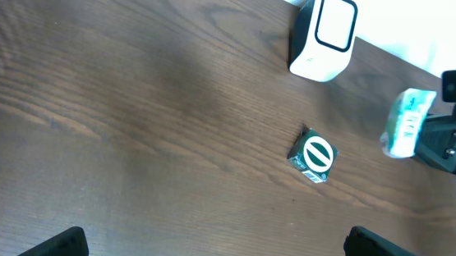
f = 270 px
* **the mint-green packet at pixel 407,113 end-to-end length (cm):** 8
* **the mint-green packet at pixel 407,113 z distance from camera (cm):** 29
